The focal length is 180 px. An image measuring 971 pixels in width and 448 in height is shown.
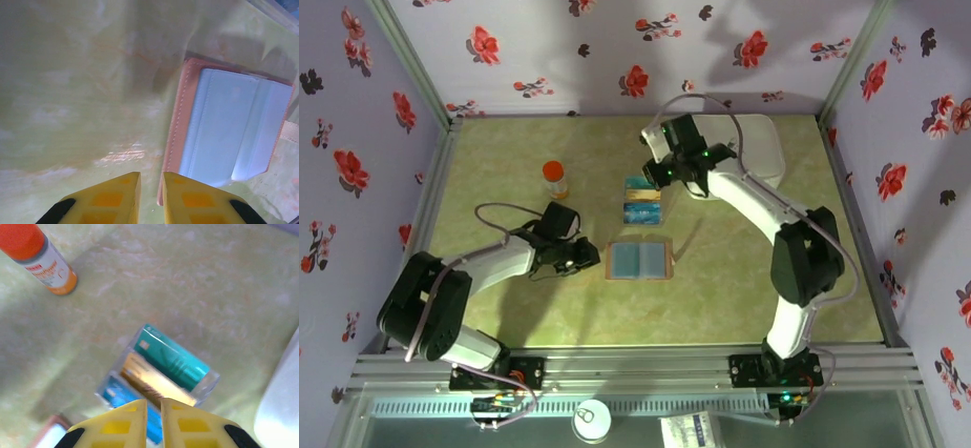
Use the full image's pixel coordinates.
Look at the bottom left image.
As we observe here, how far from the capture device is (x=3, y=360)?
0.929 ft

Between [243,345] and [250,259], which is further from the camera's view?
[250,259]

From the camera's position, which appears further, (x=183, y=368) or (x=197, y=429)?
(x=183, y=368)

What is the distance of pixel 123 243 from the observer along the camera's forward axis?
32.6 cm

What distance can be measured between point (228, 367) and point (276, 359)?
6.7 cm

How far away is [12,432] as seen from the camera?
0.25 meters

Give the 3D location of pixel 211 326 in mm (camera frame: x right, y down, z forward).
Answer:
(89, -15, 269)

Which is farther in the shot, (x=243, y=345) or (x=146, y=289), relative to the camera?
(x=146, y=289)

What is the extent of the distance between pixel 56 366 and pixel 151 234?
0.28m

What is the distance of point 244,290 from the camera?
0.28 meters

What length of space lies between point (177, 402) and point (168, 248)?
0.29 meters

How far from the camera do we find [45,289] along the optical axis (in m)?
0.31

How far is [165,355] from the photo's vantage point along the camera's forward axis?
20.7 cm

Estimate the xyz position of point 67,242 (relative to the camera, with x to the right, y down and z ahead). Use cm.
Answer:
(-15.7, -17.7, 33.9)

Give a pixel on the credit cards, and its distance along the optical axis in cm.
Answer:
(164,372), 21.5 cm

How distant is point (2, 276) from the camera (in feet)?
1.08

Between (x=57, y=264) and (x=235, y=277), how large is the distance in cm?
27.0

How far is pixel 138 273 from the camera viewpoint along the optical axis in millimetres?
306
